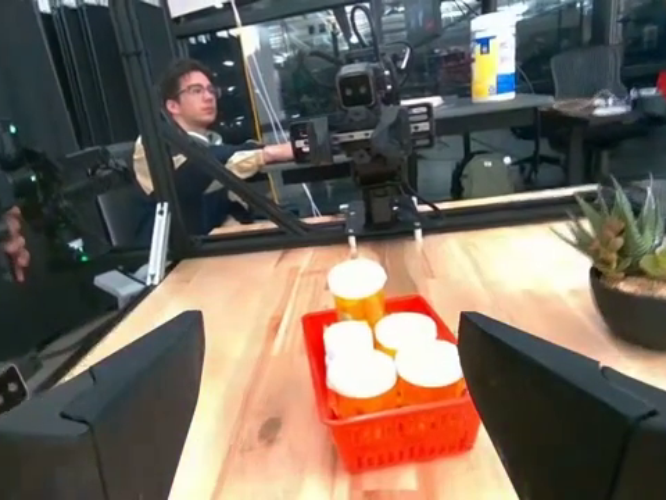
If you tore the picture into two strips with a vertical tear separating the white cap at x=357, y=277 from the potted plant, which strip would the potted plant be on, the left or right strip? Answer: Right.
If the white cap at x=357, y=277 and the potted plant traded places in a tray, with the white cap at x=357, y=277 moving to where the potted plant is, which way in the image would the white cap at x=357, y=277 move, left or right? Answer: Right.
